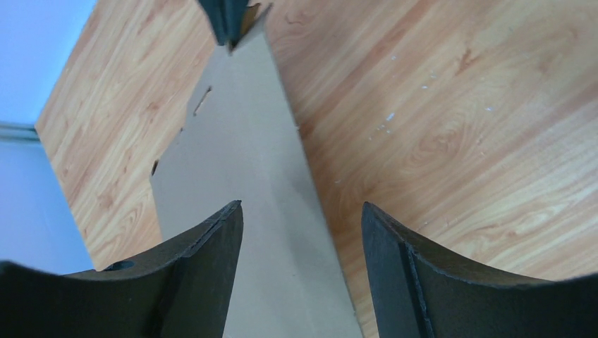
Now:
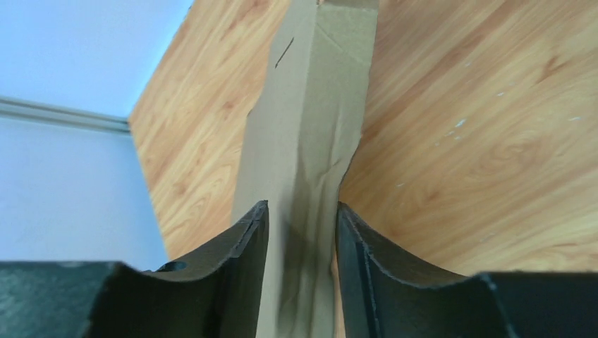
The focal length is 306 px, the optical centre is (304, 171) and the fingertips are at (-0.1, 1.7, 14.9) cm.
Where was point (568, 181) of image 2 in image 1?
[487, 167]
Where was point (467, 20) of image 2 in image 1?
[390, 13]
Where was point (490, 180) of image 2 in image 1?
[421, 171]
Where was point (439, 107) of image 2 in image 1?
[370, 100]
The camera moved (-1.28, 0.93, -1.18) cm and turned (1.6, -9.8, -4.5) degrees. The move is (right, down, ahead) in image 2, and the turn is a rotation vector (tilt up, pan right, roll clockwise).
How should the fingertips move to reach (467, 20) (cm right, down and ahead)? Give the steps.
Same point in image 1: (390, 13)
Lens distortion: small
Without the rotation = (390, 13) rotated by (-1.6, 9.8, 4.5) degrees = (461, 23)
Parallax in x = 461 - 467 = -6 px, too small to triangulate
Depth by eye: about 27.7 cm
Right of the camera: about 15.0 cm
Down from the camera: about -14.0 cm
Offset = (right, down, depth) - fingertips = (15.0, -14.0, 27.7) - (-0.1, 1.7, 14.9) = (15.1, -15.7, 12.8) cm
Between the fingers? no
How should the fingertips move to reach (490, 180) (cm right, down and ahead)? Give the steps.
Same point in image 1: (421, 171)
Lens distortion: small
Without the rotation = (421, 171) rotated by (-1.6, 9.8, 4.5) degrees = (485, 192)
Parallax in y = 192 - 180 = 12 px
Pixels from centre = 192 - 171 = 21 px
Depth = (focal length * move down - pixels from centre * move ahead) / parallax = (306 * 0.93 - 21 * (-1.18)) / 12 = (284.58 - (-24.78)) / 12 = 309.36 / 12 = 25.8 cm
Right of the camera: about 15.9 cm
Down from the camera: about 0.7 cm
Offset = (right, down, depth) - fingertips = (15.9, 0.7, 25.8) - (-0.1, 1.7, 14.9) = (16.0, -1.0, 10.9) cm
Between the fingers? no
